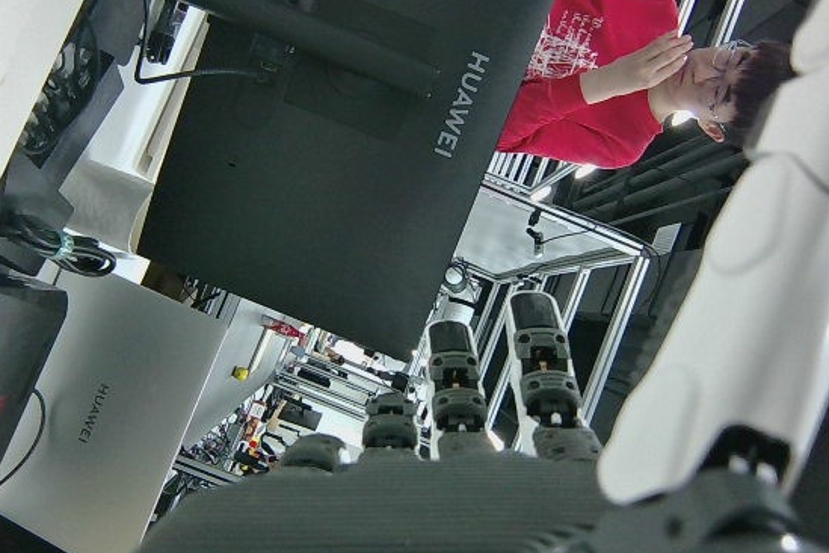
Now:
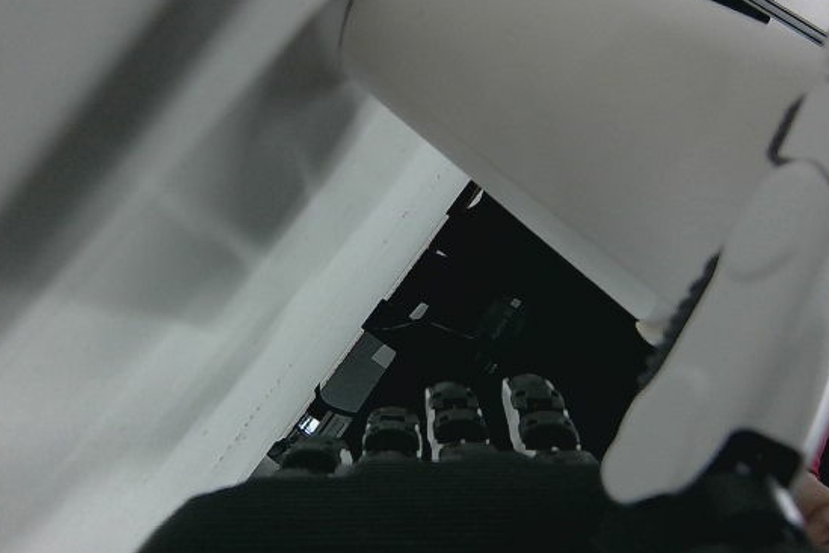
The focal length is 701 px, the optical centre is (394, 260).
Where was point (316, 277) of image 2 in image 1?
out of view
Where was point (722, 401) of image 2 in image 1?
moved
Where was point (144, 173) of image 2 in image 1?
out of view
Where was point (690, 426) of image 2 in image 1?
moved
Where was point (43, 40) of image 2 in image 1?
out of view
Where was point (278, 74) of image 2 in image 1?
out of view
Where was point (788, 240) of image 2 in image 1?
moved
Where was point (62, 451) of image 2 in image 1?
out of view
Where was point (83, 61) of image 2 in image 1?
out of view
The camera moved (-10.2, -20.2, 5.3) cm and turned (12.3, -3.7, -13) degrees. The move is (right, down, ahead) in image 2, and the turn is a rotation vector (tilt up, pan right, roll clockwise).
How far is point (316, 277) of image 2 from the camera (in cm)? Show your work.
In image 1: out of view, so can't triangulate
Estimated depth ≈ 30.0 cm
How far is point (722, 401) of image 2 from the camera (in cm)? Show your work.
In image 1: it moved, so can't triangulate
Estimated depth ≈ 7.4 cm
